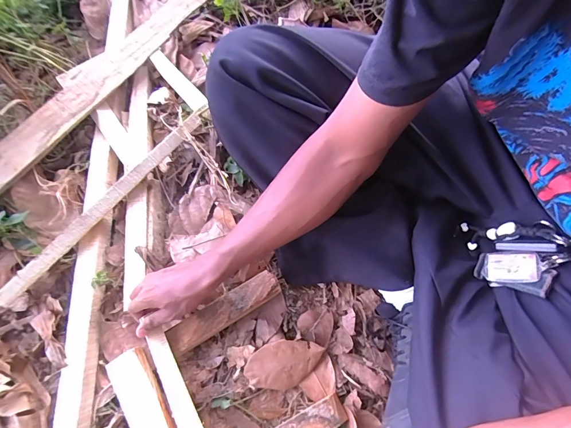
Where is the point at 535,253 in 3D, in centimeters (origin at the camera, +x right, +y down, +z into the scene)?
(27.9, 4.4, 38.0)

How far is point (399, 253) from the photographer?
455 mm

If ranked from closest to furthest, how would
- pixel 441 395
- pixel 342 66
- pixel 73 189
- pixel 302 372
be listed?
pixel 441 395
pixel 342 66
pixel 302 372
pixel 73 189

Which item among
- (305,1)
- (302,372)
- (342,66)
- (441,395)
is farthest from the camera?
(305,1)

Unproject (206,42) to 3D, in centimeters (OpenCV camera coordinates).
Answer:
(-14.9, -32.5, 64.3)

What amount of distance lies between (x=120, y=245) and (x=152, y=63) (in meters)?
0.332

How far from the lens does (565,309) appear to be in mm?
357

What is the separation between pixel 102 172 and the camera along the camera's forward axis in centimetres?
57.9

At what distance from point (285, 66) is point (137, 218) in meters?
0.339

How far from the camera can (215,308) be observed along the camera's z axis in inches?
19.81

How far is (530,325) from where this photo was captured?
0.362m

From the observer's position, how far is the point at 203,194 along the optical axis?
55.5 cm

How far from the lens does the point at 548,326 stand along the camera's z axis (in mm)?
359

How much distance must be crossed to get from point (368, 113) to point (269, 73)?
12.2cm

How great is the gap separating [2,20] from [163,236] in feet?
1.390

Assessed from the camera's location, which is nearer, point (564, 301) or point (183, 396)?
point (564, 301)

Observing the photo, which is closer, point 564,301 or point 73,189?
point 564,301

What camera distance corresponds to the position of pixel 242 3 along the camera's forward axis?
2.054ft

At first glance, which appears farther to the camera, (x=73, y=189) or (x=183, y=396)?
(x=73, y=189)

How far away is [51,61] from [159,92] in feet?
0.575

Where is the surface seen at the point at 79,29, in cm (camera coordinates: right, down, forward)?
(-41.3, -37.2, 68.5)

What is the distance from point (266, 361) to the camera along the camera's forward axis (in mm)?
487

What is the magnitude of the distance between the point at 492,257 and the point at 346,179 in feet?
0.678
